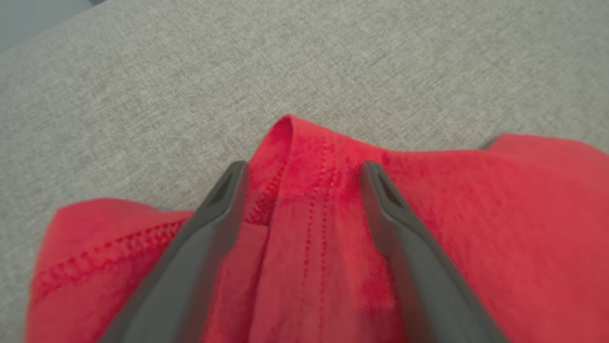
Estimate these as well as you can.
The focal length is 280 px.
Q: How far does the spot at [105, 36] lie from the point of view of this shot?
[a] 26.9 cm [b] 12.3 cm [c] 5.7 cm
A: [b] 12.3 cm
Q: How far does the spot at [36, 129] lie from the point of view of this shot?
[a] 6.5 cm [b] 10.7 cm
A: [b] 10.7 cm
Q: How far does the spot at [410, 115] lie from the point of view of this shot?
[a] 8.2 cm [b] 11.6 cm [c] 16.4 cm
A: [b] 11.6 cm
